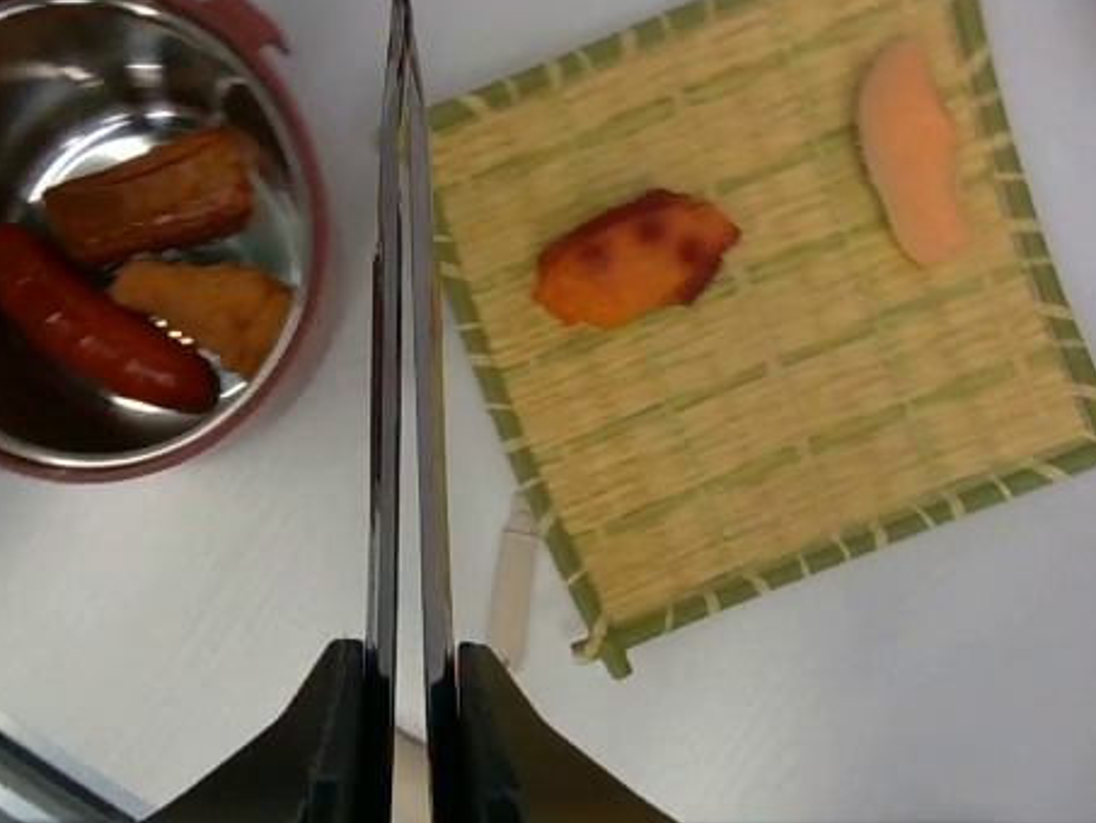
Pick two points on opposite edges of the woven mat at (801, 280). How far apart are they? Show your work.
Actual span ≈ 21.2 cm
Edge pixels: (486, 403), (1030, 192)
Apparent span = √((1030 − 486)² + (403 − 192)²) = 583 px
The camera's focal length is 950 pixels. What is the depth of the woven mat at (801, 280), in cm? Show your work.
Depth = focal length × actual span ÷ apparent span = 950 × 21.2 ÷ 583 = 34.5 cm
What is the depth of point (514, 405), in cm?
35.5
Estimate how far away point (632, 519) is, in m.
0.358
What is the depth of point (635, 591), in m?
0.354
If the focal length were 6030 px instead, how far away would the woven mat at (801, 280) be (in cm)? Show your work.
Depth = focal length × actual span ÷ apparent span = 6030 × 21.2 ÷ 583 = 219.3 cm
